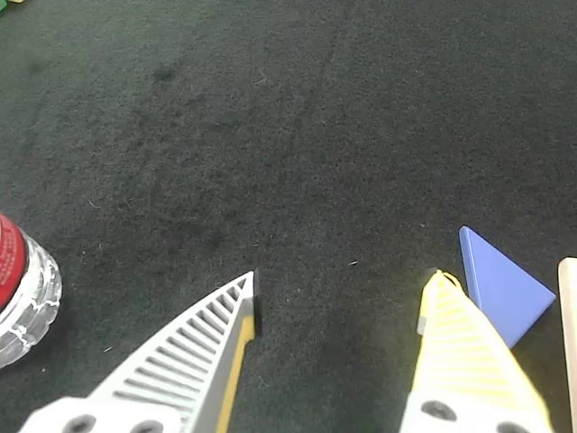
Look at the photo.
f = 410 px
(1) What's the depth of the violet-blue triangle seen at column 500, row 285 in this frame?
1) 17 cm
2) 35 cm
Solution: 1
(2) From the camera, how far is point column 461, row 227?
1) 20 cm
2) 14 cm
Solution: 1
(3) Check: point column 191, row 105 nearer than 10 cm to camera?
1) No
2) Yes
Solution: 1
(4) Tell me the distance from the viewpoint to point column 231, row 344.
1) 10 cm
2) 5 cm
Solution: 1
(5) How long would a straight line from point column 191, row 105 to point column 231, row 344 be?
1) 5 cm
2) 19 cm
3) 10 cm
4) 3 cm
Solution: 2
